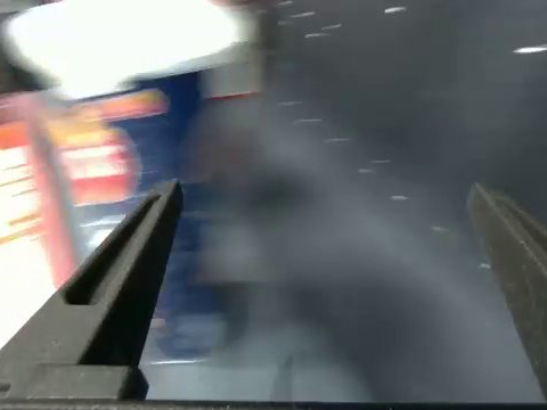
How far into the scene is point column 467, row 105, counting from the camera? Roughly 29.7 centimetres.
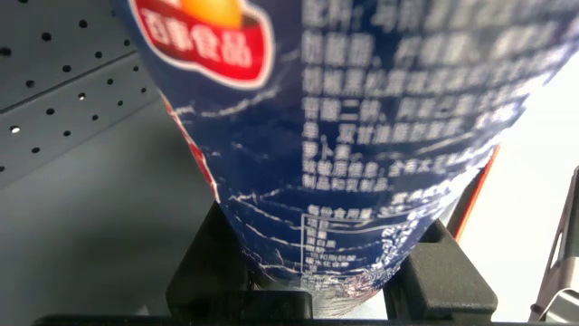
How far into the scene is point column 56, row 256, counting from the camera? Roughly 23.0 centimetres.
